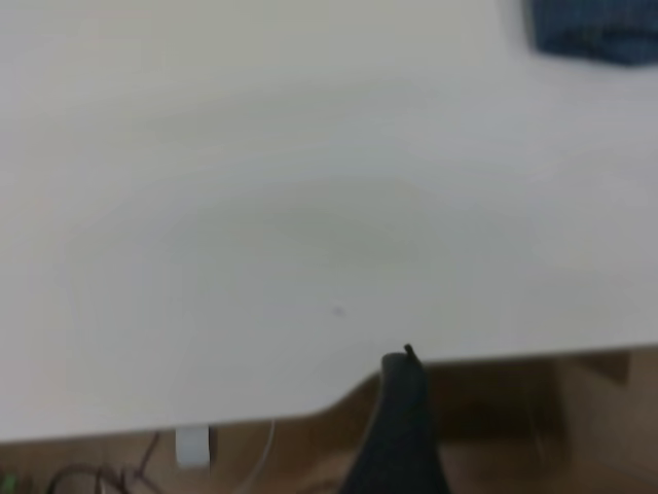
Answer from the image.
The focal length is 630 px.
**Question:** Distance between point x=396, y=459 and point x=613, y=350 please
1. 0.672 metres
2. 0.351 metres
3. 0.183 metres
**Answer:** 2

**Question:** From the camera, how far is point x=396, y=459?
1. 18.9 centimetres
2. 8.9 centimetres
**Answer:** 2

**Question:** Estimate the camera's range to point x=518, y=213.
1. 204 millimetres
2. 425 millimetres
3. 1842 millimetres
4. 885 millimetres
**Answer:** 2

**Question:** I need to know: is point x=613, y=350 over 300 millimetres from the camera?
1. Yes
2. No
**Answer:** 1

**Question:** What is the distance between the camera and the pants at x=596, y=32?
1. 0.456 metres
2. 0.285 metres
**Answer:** 1

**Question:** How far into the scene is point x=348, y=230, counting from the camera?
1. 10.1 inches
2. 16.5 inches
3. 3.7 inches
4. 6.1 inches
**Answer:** 2

